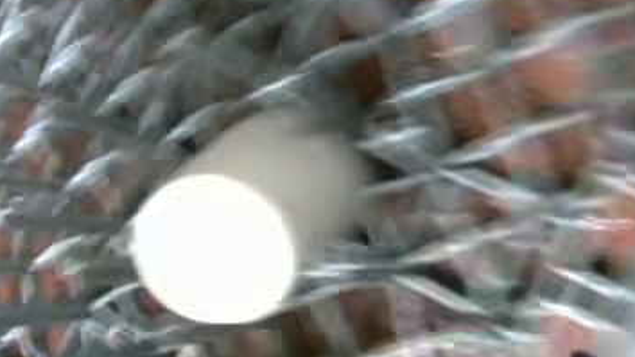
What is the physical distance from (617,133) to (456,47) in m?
0.09

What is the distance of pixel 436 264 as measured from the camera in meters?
0.27

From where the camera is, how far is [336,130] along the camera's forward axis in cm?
27.4

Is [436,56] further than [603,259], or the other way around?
[436,56]

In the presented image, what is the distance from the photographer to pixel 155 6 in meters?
0.34

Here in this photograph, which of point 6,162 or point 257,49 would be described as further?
point 6,162

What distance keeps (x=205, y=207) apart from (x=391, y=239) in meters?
0.10

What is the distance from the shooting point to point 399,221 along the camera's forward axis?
277 millimetres

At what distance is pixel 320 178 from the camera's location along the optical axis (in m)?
0.24

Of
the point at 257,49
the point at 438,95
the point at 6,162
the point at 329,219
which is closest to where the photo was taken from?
the point at 329,219

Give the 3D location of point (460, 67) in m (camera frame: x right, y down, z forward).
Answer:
(0.069, -0.054, 0.276)

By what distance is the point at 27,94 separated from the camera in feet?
1.22

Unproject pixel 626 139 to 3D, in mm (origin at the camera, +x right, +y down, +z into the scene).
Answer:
(136, -18, 242)

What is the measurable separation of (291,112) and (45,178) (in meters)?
0.17

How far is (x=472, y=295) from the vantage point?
0.26 metres

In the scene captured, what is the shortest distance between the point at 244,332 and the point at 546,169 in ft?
0.58

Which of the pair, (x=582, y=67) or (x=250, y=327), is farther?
(x=250, y=327)

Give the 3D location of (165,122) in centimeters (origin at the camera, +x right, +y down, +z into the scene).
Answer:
(-8.3, -3.1, 34.1)

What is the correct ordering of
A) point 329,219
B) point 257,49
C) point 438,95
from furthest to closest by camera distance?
point 257,49 > point 438,95 > point 329,219

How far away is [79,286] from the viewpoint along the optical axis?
0.33 m

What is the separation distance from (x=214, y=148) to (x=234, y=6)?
11.8 cm

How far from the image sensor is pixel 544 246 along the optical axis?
25.0 centimetres
